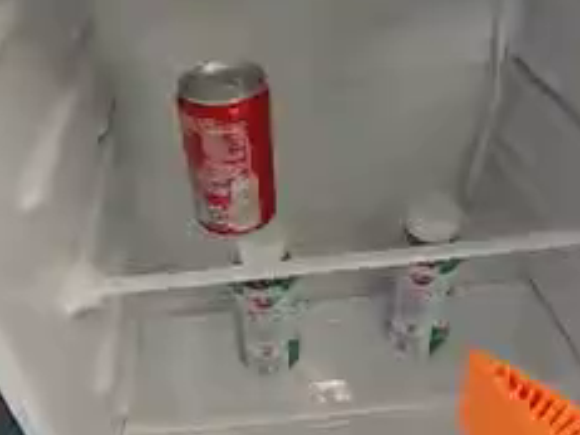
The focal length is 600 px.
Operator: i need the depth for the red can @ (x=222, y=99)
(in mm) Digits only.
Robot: 350
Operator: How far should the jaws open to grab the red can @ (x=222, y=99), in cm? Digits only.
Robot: 5.3
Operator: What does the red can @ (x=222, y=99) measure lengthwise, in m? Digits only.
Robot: 0.111
